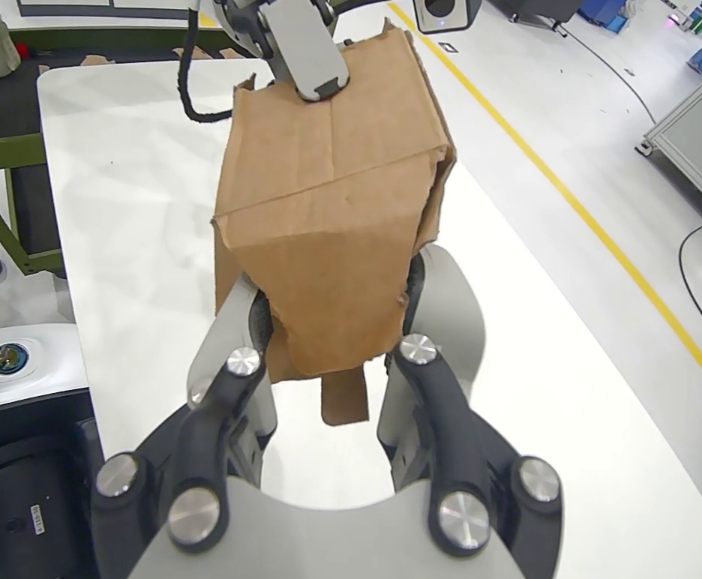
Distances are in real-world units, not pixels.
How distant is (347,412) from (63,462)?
2.104 ft

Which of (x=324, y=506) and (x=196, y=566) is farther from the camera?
(x=324, y=506)

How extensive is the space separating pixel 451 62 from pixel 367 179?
2.804m

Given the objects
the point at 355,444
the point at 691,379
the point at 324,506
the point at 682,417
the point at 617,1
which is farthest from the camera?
the point at 617,1

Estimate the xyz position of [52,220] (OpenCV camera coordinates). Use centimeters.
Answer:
(-69.2, -15.6, 78.7)

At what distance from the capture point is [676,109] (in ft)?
7.954

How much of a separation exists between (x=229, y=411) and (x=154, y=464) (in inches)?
0.67

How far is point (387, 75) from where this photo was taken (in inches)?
5.43

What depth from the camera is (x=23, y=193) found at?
2.602 feet

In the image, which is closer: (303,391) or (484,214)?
(303,391)

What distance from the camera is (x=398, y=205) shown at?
11.2 cm

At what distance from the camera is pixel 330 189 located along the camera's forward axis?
119mm

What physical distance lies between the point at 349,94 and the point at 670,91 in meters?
5.388

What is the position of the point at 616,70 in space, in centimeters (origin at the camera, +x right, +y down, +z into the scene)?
(271.4, -223.5, 347.4)

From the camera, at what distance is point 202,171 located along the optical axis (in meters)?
0.455

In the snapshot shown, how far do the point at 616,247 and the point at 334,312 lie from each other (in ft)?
7.473

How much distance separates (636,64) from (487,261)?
5121 mm

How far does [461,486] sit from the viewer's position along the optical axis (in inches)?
2.51

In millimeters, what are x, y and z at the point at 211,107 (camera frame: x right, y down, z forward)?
(-207, -266, 509)

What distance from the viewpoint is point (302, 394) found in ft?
1.213

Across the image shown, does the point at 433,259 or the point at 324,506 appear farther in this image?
the point at 324,506

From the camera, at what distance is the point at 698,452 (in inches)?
54.16

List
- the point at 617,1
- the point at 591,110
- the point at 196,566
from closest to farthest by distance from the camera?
the point at 196,566, the point at 591,110, the point at 617,1
